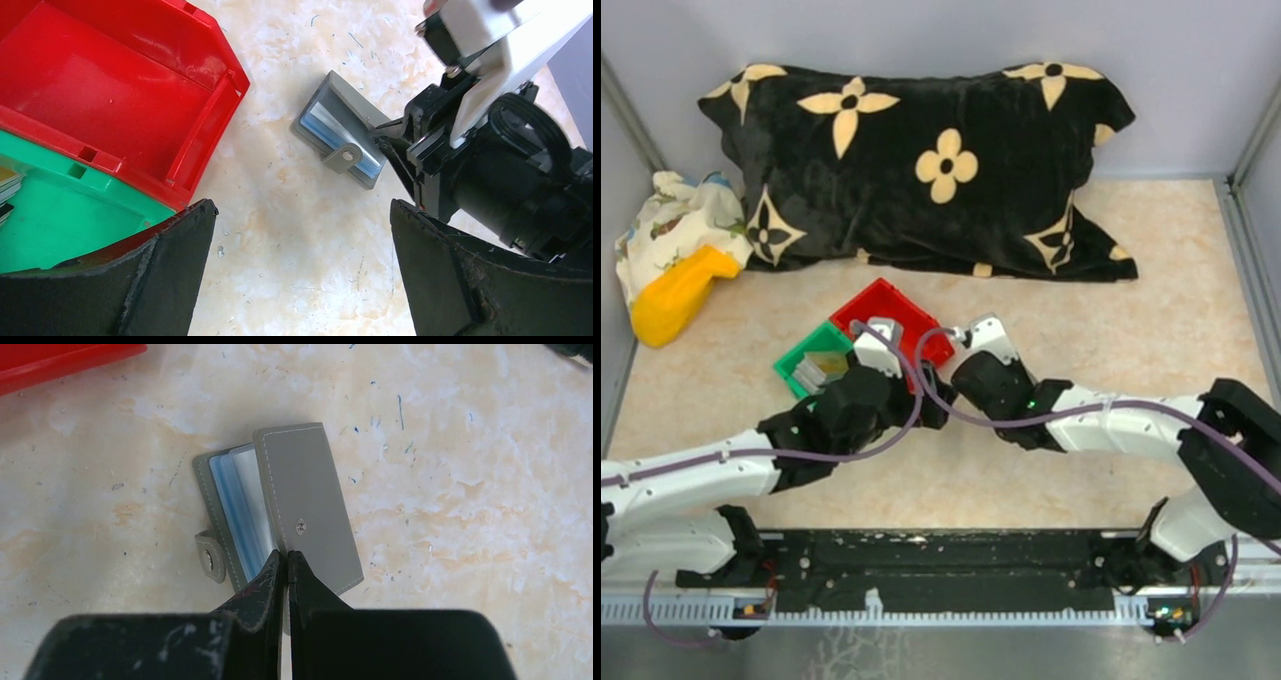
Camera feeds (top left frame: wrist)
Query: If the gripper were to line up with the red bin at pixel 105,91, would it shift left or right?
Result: Left.
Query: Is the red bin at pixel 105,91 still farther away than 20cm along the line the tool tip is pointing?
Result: Nope.
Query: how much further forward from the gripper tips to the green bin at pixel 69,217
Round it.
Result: 3cm.
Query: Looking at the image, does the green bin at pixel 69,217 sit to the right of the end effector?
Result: Nope.
